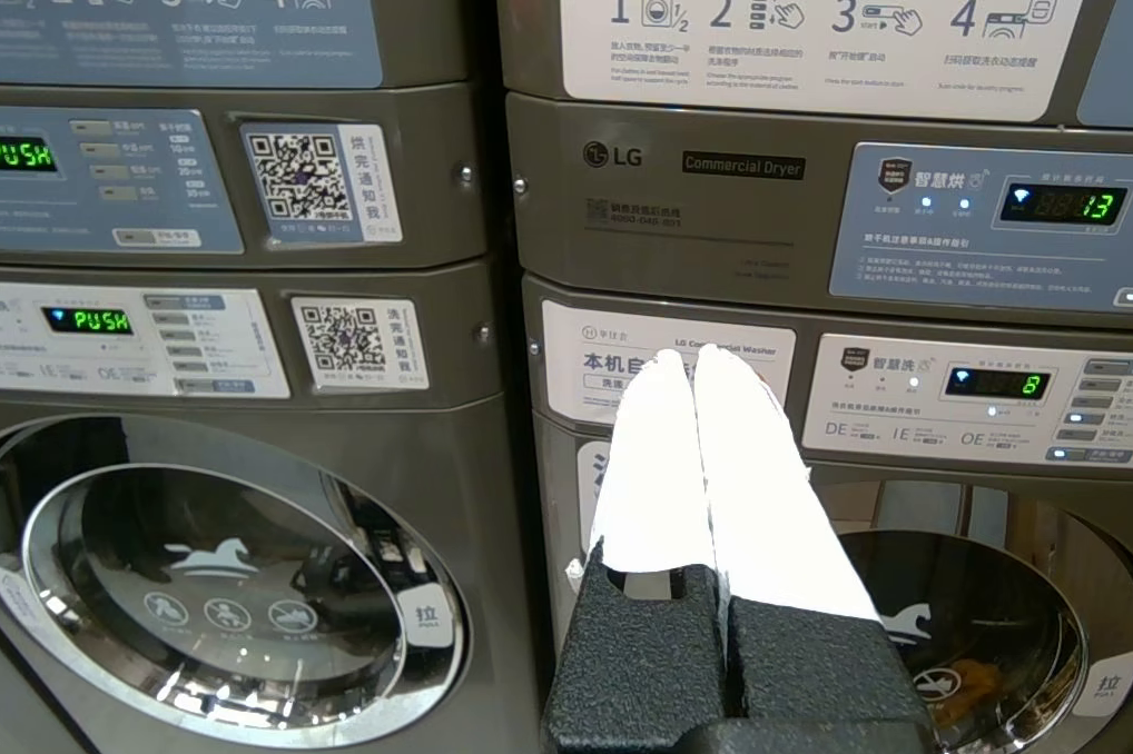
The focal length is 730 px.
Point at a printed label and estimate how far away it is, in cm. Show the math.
Location: (953, 59)
Endpoints: (563, 60), (1062, 60)
Apparent size = 1062 − 563 = 499 px
Real size ≈ 28.6 cm
Distance from the camera = focal length × real size ÷ apparent size = 730 × 28.6 ÷ 499 = 41.8 cm
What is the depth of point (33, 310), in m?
0.584
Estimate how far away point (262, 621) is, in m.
0.828
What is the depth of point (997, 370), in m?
0.524
